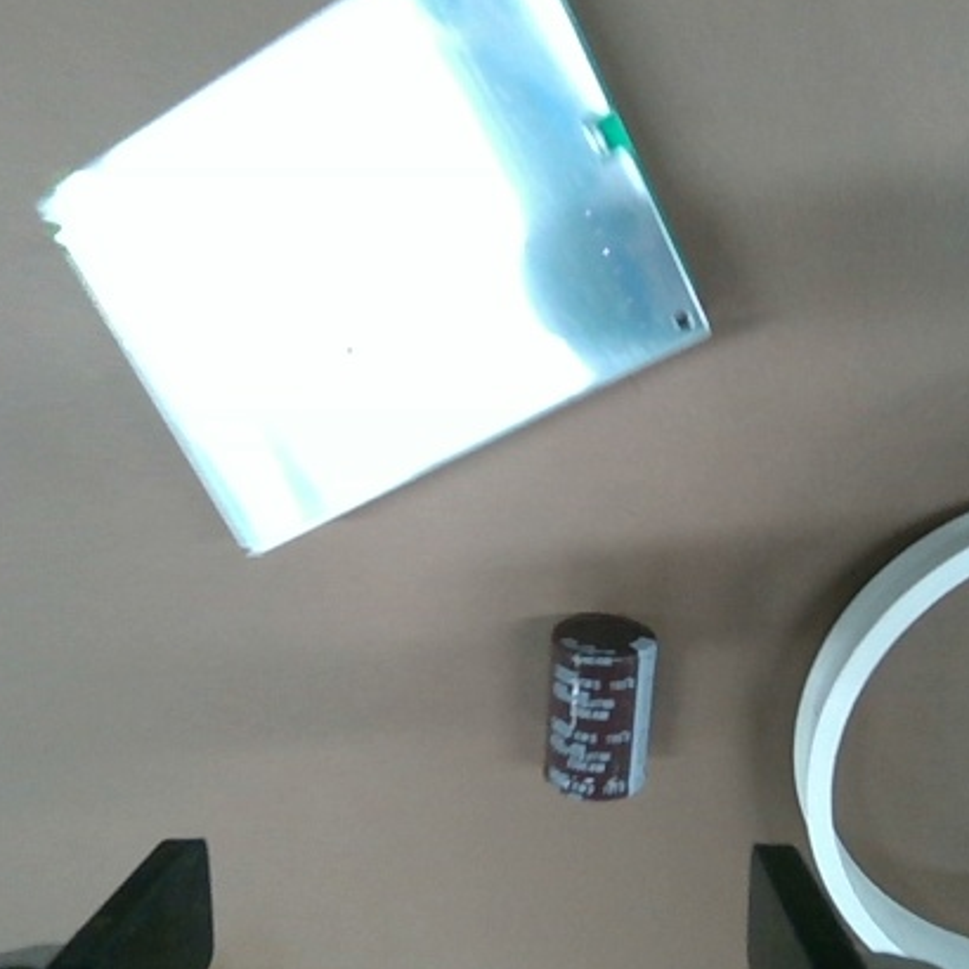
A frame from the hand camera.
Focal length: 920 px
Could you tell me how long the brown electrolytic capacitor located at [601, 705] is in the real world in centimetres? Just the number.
5.3
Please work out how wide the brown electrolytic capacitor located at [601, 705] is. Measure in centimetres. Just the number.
2.8
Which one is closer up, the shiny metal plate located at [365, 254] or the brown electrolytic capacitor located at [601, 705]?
shiny metal plate
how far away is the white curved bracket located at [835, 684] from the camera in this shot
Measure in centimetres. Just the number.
24.4
